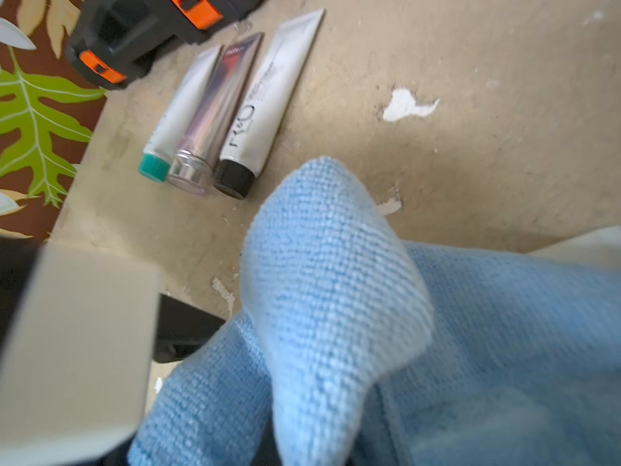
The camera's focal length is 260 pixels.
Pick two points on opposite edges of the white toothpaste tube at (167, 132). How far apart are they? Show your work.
True span ≈ 16.1 cm
Edges: (148, 178), (203, 51)
Span in the image = √((203 - 148)² + (178 - 51)²) = 138 px
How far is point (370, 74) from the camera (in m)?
0.178
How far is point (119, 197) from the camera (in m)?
0.358
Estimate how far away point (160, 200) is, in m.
0.294
